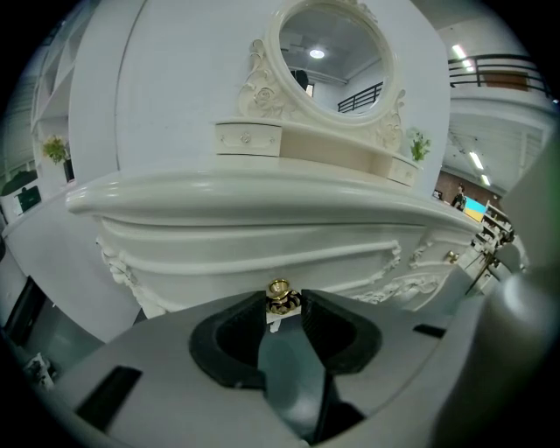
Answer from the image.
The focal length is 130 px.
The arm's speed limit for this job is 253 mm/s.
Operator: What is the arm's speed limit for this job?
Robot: 253 mm/s
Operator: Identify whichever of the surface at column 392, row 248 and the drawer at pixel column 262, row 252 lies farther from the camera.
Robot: The surface at column 392, row 248, I'd say.
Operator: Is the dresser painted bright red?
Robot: No
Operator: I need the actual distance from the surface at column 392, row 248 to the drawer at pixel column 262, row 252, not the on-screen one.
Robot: It's about 151 millimetres.
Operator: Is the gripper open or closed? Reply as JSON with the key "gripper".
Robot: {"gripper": "open"}
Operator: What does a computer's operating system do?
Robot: It manages the computer's hardware and lets other programs run on it.
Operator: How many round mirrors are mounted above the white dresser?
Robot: One
